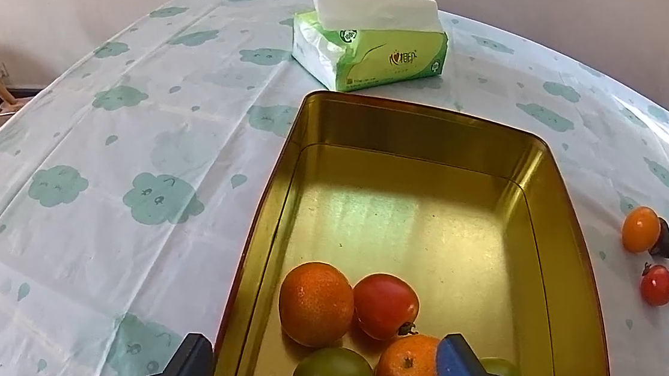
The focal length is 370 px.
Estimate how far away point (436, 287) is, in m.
0.21
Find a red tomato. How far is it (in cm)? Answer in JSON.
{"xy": [384, 301], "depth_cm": 17.2}
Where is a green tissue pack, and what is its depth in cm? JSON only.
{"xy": [348, 59], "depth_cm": 29.3}
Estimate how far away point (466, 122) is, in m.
0.23
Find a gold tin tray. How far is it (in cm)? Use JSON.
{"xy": [445, 200], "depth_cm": 24.8}
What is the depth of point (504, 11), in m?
0.62
